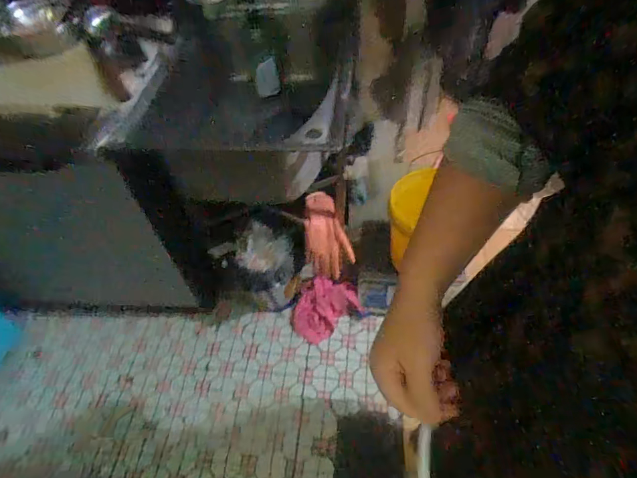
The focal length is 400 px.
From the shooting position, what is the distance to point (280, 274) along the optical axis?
1215 mm

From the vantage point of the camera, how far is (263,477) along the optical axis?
113.8 centimetres

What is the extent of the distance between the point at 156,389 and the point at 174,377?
73 mm

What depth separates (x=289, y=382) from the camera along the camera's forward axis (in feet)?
4.24

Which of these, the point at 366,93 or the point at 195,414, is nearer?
the point at 366,93

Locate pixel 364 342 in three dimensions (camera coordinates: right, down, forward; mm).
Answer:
(153, 344, 1322)

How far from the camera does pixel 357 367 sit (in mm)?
1292

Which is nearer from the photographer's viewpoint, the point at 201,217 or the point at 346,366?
the point at 201,217

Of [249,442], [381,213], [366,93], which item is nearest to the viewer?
[366,93]

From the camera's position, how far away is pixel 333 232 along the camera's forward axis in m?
1.16

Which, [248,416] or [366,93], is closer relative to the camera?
[366,93]

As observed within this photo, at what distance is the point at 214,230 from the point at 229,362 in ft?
1.46

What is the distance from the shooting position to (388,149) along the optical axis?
4.225 feet

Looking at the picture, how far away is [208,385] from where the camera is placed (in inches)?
49.39

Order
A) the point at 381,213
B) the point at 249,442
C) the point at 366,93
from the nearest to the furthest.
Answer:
the point at 366,93
the point at 249,442
the point at 381,213

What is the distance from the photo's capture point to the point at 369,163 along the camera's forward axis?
1289 millimetres

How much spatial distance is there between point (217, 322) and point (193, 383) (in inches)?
7.96

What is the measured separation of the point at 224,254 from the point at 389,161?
61.3 centimetres

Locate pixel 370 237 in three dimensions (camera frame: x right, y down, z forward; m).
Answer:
(0.188, -0.004, 1.441)

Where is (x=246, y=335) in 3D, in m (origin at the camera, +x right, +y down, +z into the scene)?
(-0.245, 0.329, 1.361)

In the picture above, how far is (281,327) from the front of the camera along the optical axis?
1.32 metres

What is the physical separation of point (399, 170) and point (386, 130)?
17.8cm

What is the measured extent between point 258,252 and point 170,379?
491 mm
